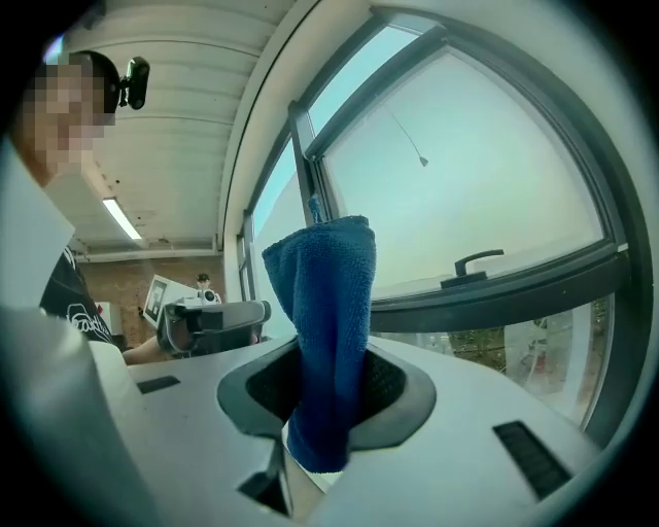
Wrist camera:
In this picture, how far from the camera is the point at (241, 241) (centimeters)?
278.8 cm

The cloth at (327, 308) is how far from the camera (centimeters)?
7.7 cm

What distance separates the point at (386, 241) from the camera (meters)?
0.587 m

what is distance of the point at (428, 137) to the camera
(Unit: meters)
0.413 m

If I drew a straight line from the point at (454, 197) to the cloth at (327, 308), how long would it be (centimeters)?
53.9 cm

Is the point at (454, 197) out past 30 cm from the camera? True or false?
true

